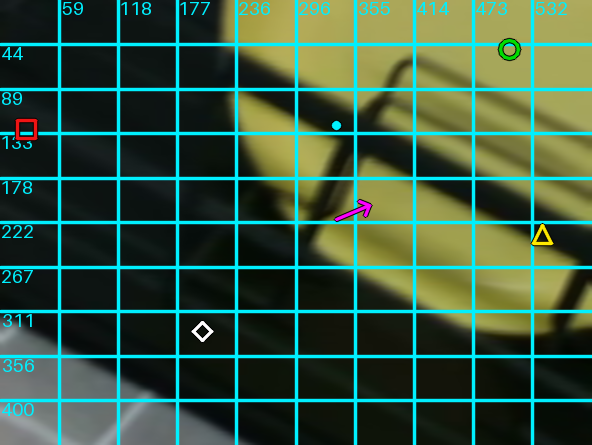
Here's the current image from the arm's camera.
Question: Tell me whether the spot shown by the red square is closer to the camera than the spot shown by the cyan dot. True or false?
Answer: false

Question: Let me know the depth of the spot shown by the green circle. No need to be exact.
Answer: ~395 mm

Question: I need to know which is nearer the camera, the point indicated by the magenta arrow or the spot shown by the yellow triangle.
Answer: the spot shown by the yellow triangle

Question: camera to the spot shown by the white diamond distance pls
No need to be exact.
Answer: ~394 mm

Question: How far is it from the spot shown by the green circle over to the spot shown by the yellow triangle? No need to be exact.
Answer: ~113 mm

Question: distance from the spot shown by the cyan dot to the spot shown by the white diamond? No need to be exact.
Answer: ~114 mm

